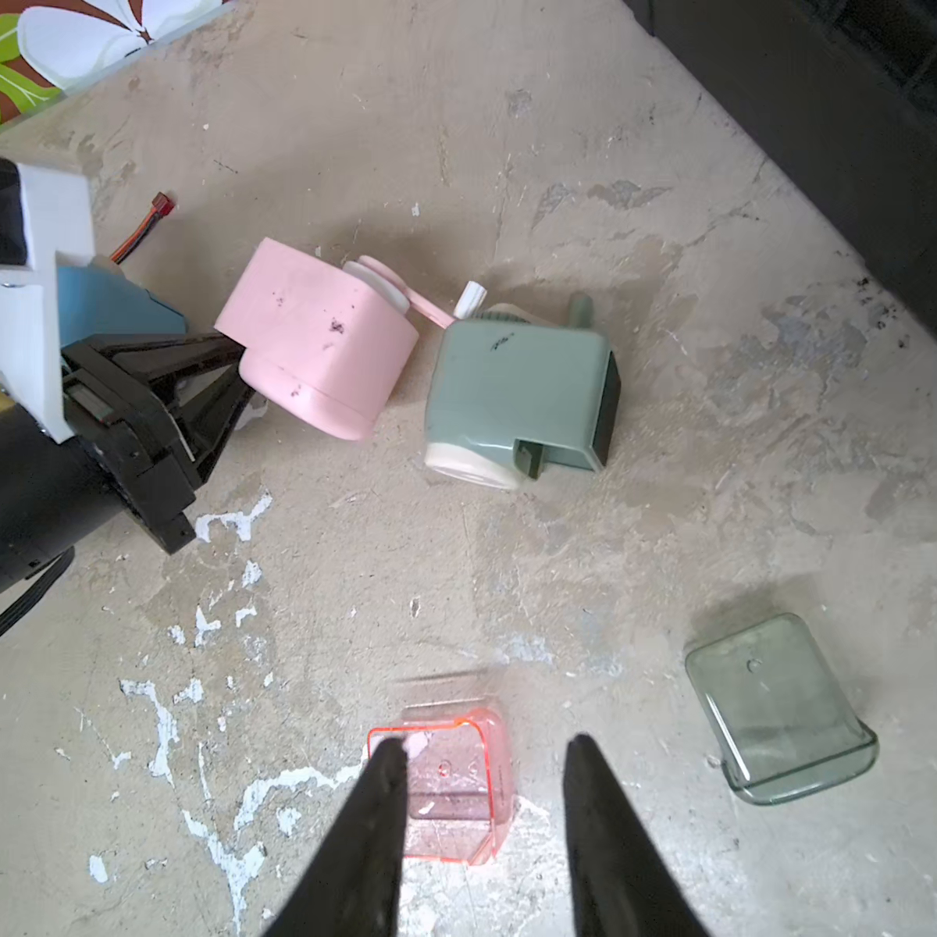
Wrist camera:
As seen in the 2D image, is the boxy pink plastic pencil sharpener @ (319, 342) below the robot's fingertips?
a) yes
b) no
b)
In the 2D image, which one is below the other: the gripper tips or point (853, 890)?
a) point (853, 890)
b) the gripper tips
a)
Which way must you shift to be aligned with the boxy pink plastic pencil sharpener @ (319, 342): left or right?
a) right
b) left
b)
